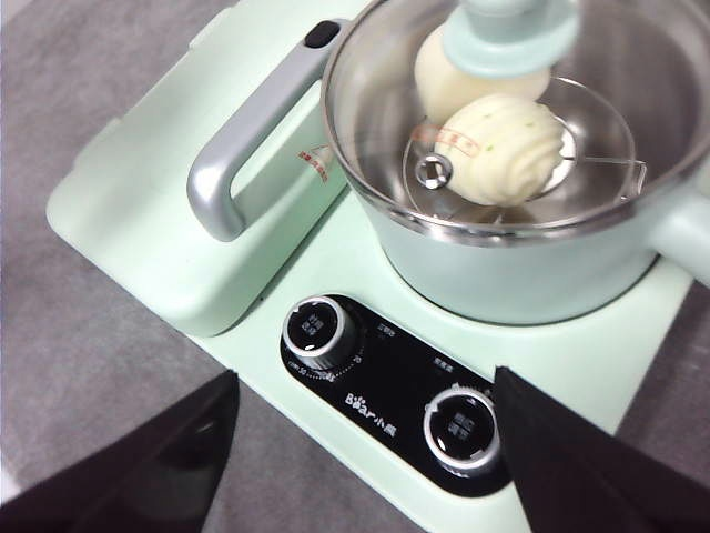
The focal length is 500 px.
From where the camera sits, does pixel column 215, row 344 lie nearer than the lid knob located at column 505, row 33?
No
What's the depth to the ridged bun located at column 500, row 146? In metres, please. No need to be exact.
Depth: 0.22 m.
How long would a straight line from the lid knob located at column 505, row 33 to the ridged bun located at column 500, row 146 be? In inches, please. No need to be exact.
Approximately 2 in.
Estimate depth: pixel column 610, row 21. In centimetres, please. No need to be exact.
Looks like 22 cm.
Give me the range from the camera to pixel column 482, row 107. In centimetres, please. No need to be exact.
I'd say 23 cm.
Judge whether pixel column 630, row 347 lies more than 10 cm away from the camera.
Yes
